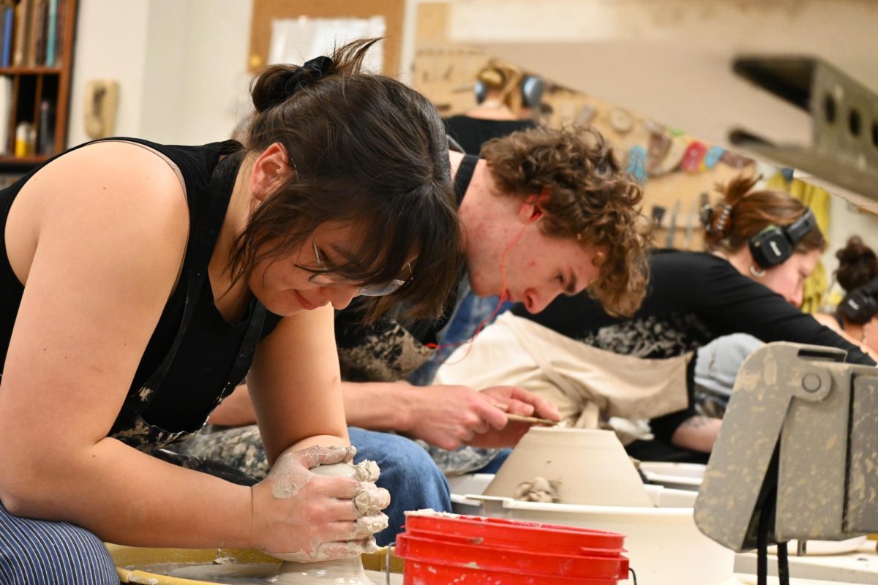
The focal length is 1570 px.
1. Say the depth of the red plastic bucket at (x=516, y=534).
Approximately 1.49 metres.
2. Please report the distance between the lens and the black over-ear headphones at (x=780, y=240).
Approximately 2.94 metres.
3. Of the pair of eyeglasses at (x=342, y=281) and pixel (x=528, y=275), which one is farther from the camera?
Pixel (x=528, y=275).
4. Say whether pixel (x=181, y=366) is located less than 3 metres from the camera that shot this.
Yes.
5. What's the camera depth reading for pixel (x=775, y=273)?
Approximately 3.01 metres.
